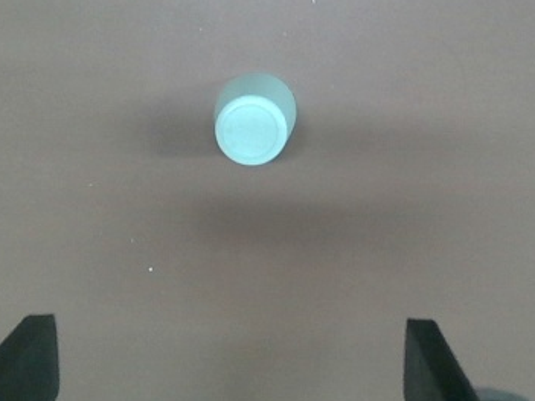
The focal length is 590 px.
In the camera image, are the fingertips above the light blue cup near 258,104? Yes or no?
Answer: No
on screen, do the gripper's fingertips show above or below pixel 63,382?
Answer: Above
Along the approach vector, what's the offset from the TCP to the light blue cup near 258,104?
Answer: 11.8 in
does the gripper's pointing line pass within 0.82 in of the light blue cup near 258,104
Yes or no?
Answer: No
